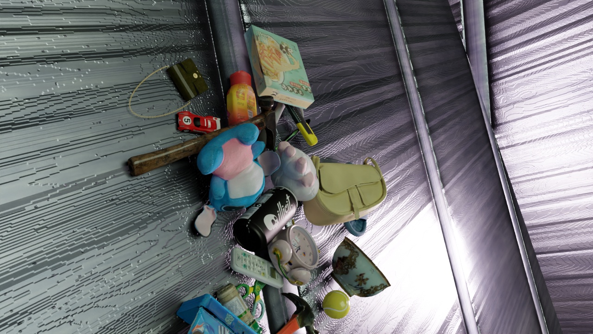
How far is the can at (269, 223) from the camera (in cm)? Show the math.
Edge pixels: (290, 191), (240, 245)
Physical size ≈ 15.4 cm
Size in pixels = sqrt((290 - 240)^2 + (245 - 191)^2) = 74 px
Focal length ≈ 430 px
Distance = focal length * physical size / size in pixels = 430 * 15.4 / 74 = 89.5 cm
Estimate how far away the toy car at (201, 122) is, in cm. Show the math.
Edge pixels: (177, 120), (220, 126)
Physical size ≈ 8.7 cm
Size in pixels = sqrt((220 - 177)^2 + (126 - 120)^2) = 43 px
Distance = focal length * physical size / size in pixels = 430 * 8.7 / 43 = 87.0 cm
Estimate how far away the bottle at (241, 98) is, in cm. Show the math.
Edge pixels: (237, 71), (243, 121)
Physical size ≈ 11.2 cm
Size in pixels = sqrt((243 - 237)^2 + (121 - 71)^2) = 50 px
Distance = focal length * physical size / size in pixels = 430 * 11.2 / 50 = 96.3 cm
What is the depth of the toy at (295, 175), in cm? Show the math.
Edge pixels: (297, 148), (297, 200)
Physical size ≈ 11.5 cm
Size in pixels = 200 - 148 = 52 px
Distance = focal length * physical size / size in pixels = 430 * 11.5 / 52 = 95.1 cm
